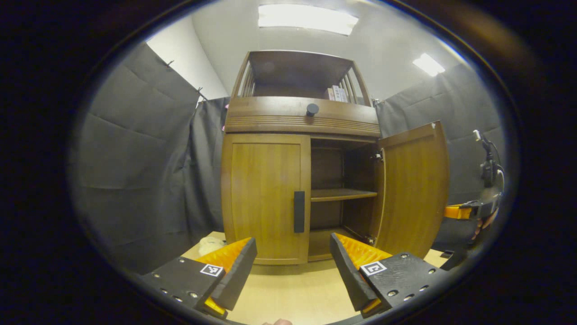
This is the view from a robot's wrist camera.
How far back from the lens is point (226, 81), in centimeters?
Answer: 273.3
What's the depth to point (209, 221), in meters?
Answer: 1.226
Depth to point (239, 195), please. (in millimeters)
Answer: 514
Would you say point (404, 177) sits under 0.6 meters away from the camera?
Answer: yes
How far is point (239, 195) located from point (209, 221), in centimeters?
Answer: 109.2
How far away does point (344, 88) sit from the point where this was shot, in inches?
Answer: 34.0
